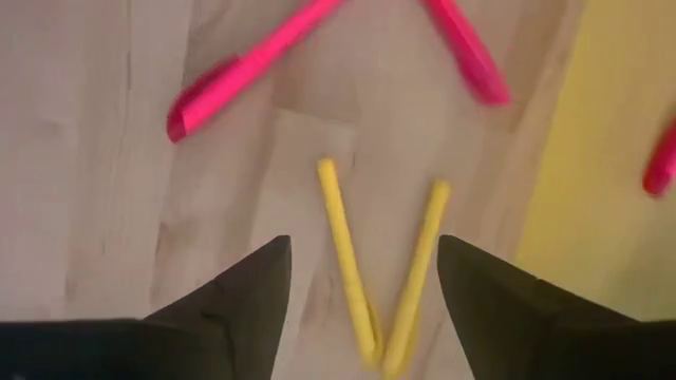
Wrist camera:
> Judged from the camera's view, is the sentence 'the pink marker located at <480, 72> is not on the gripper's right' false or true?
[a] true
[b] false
b
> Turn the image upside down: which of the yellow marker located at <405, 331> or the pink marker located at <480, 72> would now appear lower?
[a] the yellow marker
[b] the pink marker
b
